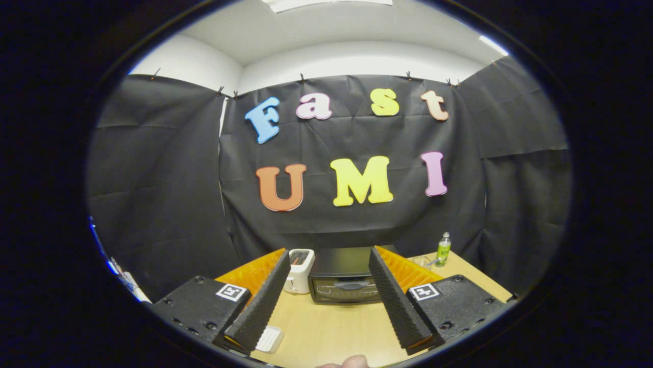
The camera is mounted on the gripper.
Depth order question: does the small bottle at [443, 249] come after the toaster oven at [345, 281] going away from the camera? Yes.
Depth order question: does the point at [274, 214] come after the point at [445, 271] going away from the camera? Yes.
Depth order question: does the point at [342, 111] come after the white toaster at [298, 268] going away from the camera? Yes.
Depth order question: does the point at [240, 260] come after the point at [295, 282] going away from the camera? Yes.
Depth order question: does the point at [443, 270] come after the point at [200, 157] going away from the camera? No.
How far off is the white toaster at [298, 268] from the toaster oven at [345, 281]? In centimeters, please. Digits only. 19.9
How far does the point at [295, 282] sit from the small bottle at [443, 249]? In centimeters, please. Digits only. 72.4
